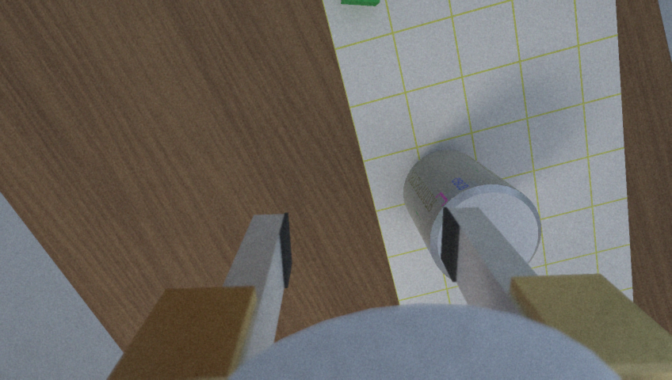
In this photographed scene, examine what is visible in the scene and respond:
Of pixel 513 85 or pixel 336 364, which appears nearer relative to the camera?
pixel 336 364

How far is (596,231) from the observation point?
40.1cm

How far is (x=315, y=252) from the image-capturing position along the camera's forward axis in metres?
0.401

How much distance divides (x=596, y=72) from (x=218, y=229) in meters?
0.352

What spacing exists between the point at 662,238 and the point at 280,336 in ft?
1.241

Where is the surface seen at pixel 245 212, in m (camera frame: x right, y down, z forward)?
(-0.082, 0.020, 0.387)

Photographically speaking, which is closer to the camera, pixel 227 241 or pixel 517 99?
pixel 517 99

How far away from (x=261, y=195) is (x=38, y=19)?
0.725 feet

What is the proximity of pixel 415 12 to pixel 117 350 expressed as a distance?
4.746ft

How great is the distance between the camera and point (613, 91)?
14.24 inches

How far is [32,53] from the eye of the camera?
1.121ft

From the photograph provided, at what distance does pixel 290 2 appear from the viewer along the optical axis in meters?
0.335

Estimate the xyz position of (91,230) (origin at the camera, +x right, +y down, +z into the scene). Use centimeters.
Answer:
(-22.1, 3.7, 38.9)

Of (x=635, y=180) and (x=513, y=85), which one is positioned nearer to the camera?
(x=513, y=85)

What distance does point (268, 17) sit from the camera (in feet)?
1.109

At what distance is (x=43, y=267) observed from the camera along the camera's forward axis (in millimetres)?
1283

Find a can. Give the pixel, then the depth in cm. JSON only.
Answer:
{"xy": [467, 188], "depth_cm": 27.4}

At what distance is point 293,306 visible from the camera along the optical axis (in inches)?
16.45
